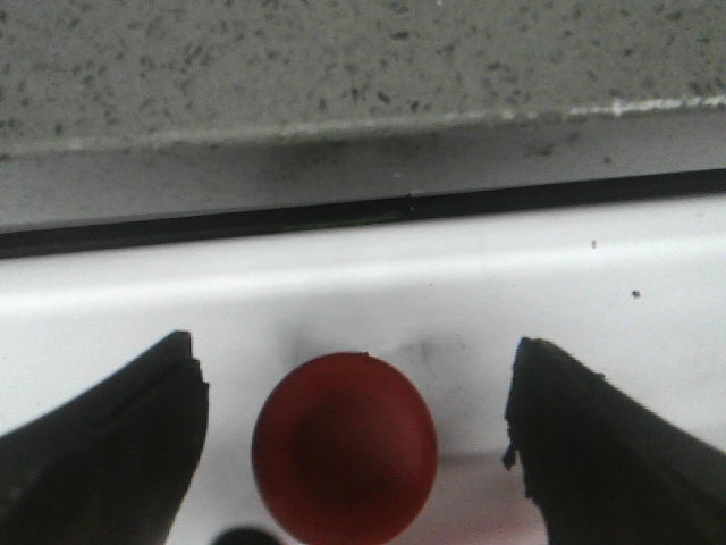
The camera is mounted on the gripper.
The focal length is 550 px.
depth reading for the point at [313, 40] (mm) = 116
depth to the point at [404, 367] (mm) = 192
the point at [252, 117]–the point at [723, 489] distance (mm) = 95
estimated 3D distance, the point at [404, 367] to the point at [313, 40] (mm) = 116
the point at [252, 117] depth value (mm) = 111
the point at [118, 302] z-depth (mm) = 196
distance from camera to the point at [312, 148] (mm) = 115
